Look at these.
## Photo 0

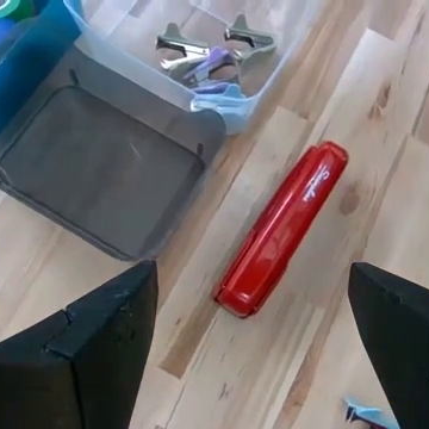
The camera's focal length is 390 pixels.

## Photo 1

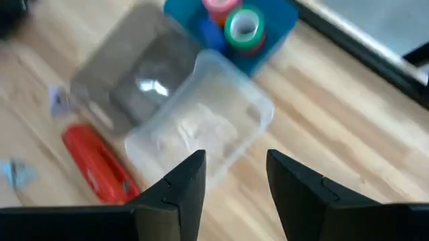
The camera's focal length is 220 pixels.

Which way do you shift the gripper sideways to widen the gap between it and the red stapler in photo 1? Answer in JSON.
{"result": "right"}
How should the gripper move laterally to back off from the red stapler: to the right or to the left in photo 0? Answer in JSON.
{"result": "left"}
